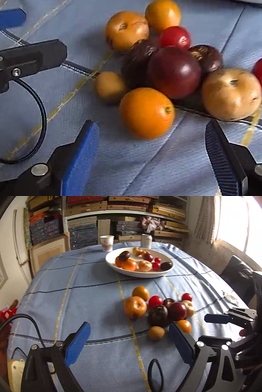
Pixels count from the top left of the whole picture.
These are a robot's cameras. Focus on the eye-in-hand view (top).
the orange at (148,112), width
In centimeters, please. roughly 3.6 centimeters
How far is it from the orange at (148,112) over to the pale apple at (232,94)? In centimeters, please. Estimated: 5.9 centimeters.
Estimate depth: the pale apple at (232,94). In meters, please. The camera is 0.155 meters from the pale apple at (232,94).
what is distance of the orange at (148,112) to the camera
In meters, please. It's roughly 0.151 meters from the lens.
